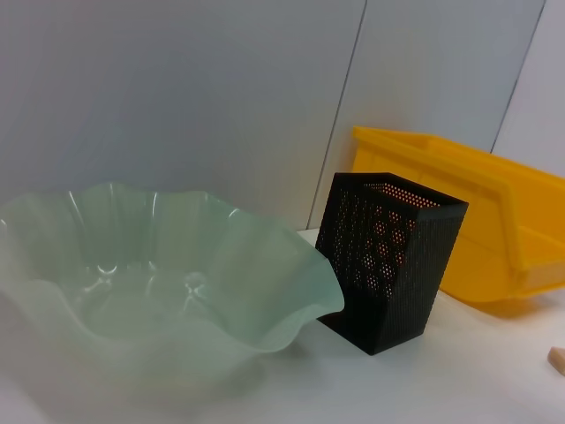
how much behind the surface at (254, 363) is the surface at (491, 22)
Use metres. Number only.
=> 0.365
